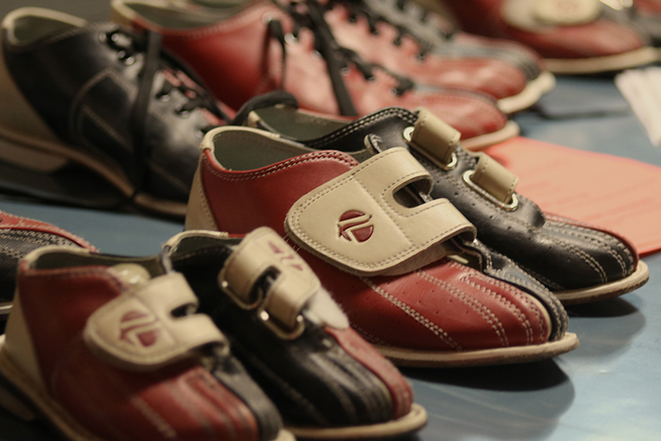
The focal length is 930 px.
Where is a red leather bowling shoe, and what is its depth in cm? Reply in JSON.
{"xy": [376, 248], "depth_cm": 49.7}
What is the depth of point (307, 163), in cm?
51.5
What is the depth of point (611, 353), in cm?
52.4
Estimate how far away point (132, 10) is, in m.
0.80
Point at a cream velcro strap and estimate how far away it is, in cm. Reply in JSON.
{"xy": [376, 219], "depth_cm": 50.1}
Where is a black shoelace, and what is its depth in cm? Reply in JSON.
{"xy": [145, 87], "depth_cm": 68.9}
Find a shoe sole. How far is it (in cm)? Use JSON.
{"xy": [479, 354], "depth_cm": 48.8}
